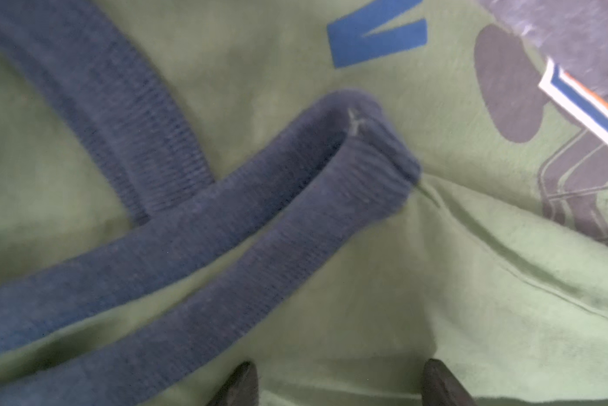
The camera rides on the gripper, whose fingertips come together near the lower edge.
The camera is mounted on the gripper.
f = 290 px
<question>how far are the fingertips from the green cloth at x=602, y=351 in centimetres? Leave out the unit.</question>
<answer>9.8</answer>
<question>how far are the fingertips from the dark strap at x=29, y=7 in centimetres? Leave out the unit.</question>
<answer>12.6</answer>
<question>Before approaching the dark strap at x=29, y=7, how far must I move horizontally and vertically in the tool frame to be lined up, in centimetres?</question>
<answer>left by 7.5, up by 9.9</answer>
